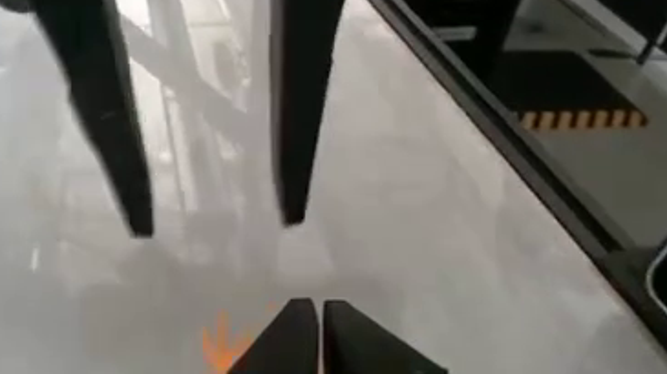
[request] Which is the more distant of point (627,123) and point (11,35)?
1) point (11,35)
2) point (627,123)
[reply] 2
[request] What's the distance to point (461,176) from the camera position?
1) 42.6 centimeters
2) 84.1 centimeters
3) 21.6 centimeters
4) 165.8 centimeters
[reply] 3
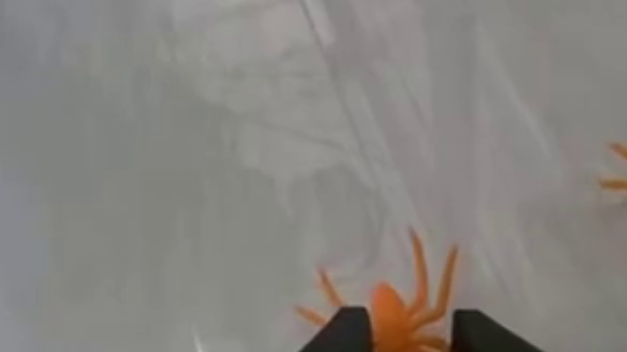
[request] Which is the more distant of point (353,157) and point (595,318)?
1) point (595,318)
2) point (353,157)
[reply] 2
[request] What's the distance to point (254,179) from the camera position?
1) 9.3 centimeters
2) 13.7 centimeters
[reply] 2
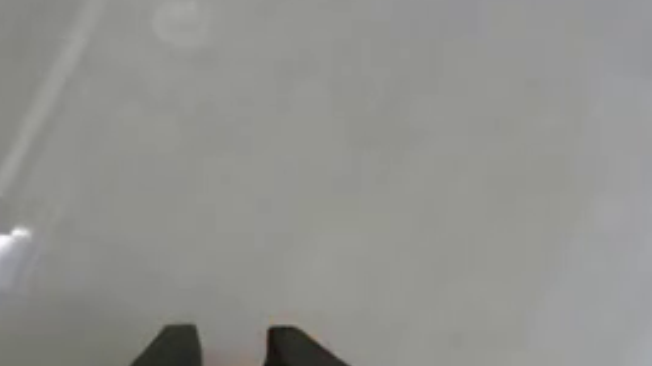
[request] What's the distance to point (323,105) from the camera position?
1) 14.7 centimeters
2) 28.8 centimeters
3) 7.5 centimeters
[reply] 1
